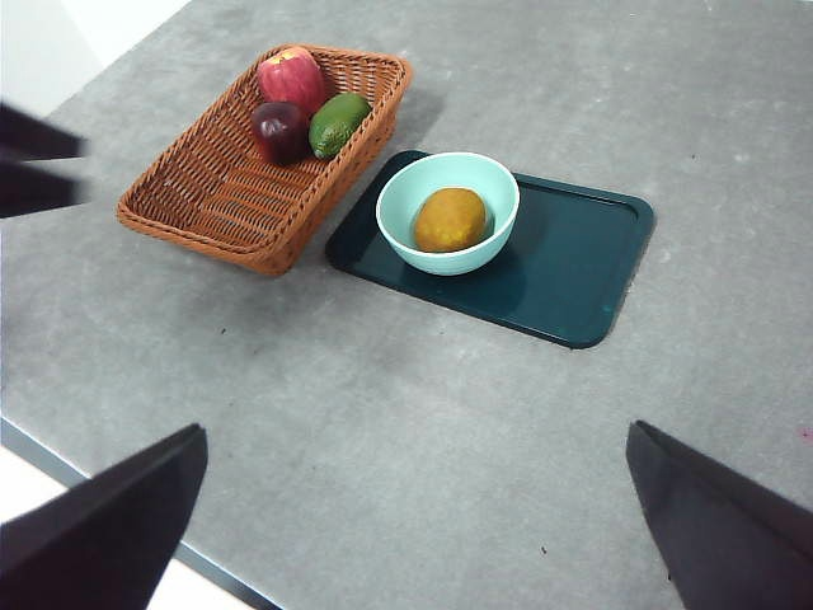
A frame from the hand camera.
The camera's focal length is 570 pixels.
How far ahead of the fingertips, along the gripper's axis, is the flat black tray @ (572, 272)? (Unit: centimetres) 35.1 cm.
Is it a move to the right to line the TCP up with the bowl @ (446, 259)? Yes.
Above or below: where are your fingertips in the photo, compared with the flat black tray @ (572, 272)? Below.
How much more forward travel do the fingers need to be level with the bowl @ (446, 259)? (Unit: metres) 0.322 m.
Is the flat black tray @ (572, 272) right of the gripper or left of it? Right.
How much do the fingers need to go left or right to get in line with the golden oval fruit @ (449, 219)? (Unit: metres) Right by 0.027 m.
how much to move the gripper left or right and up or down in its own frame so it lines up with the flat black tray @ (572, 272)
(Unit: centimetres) Right by 13.0 cm, down by 7.7 cm.
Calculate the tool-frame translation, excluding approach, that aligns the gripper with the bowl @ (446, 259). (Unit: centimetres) Right by 2.3 cm, down by 5.7 cm.
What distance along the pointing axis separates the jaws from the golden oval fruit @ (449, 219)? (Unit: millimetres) 360 mm.
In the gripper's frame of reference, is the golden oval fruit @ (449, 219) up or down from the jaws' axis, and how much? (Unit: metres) Down by 0.034 m.
